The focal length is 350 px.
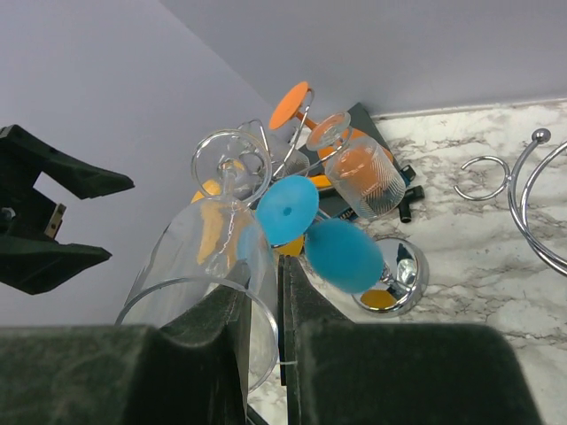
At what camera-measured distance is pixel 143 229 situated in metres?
0.894

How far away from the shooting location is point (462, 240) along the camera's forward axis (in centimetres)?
56.7

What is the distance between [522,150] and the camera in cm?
57.5

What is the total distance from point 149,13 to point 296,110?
0.654m

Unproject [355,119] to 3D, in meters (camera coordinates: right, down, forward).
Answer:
(0.169, -0.233, 0.842)

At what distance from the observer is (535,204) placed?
520mm

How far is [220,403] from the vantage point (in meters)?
0.064

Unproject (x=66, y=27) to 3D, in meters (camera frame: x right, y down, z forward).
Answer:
(-0.476, -0.407, 0.741)

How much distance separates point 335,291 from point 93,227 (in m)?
0.584

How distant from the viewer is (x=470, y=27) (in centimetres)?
55.5

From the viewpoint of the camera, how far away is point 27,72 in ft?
2.333

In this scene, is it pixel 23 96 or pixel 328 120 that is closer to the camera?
pixel 328 120

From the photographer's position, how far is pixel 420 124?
0.758m

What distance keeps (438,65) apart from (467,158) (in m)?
0.185

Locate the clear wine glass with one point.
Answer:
(208, 252)

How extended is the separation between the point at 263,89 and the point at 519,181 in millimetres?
720

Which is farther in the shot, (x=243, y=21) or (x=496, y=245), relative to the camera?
(x=243, y=21)

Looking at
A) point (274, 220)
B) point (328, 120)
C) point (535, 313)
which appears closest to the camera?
point (274, 220)
